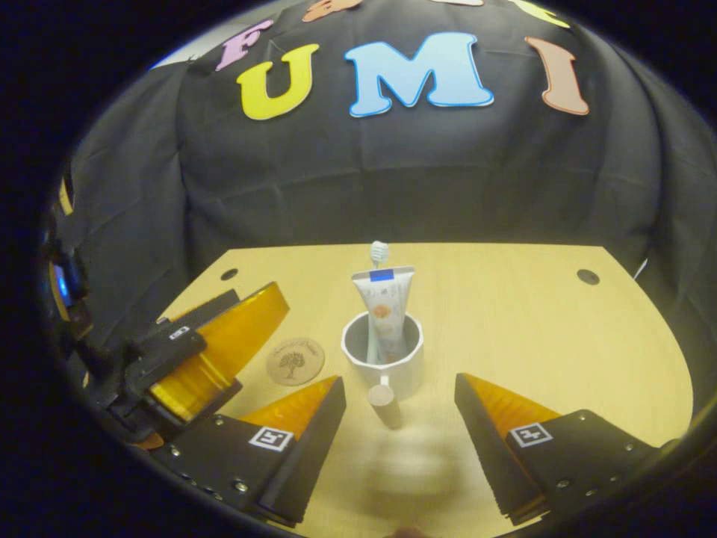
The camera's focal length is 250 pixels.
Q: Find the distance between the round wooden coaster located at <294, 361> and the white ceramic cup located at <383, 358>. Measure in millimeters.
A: Best guess: 145 millimetres.
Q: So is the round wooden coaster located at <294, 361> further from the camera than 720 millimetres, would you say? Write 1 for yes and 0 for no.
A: 0
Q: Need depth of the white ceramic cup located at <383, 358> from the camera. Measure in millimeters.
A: Somewhere near 220 millimetres.
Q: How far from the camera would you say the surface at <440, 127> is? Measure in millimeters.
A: Its depth is about 435 millimetres.
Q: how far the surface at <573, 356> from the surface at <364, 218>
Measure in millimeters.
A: Best guess: 581 millimetres.
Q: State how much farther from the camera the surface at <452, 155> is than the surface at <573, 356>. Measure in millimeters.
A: By about 266 millimetres.
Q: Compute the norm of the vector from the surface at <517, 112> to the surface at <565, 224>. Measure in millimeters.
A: Straight line: 348 millimetres.
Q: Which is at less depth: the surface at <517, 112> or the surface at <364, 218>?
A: Closer: the surface at <517, 112>
